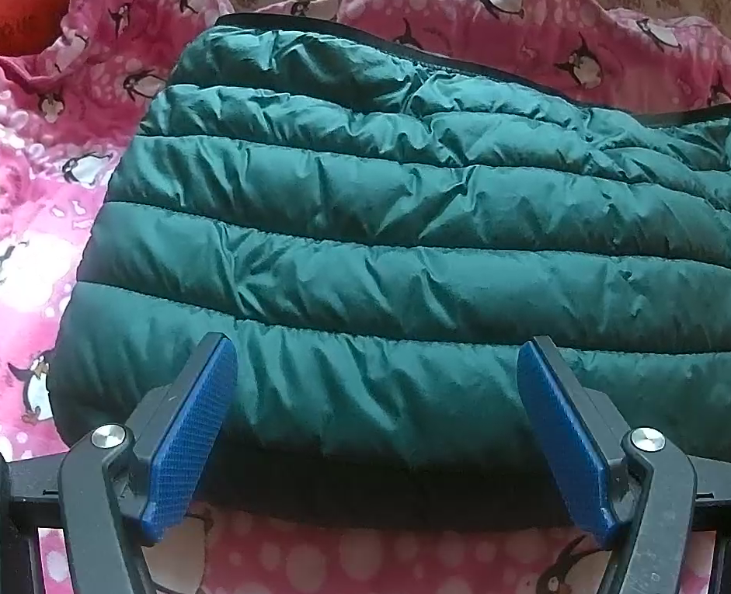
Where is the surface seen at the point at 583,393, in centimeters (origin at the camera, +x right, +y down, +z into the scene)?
(4.2, 2.0, 8.6)

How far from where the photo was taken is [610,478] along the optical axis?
0.214 feet

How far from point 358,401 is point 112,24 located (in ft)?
1.501

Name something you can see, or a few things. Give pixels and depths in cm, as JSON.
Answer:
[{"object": "green puffer jacket", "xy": [460, 248], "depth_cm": 17.4}]

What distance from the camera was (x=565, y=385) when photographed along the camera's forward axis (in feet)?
0.294

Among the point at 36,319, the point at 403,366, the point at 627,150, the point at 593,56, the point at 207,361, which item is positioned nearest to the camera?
the point at 207,361

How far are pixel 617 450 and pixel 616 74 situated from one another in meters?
0.454

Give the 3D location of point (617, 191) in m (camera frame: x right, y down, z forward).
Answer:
(0.106, -0.041, 0.177)

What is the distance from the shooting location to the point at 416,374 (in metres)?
0.149

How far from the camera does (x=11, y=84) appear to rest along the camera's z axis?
329 millimetres

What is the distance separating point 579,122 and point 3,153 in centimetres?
44.5

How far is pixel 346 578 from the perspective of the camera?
0.562 feet

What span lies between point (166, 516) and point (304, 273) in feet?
0.356

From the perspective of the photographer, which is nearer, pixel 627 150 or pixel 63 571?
pixel 63 571

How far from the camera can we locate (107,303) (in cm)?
16.1

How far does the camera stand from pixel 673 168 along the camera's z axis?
202mm

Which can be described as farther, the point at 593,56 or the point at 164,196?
the point at 593,56

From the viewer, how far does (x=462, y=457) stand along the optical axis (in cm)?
14.2
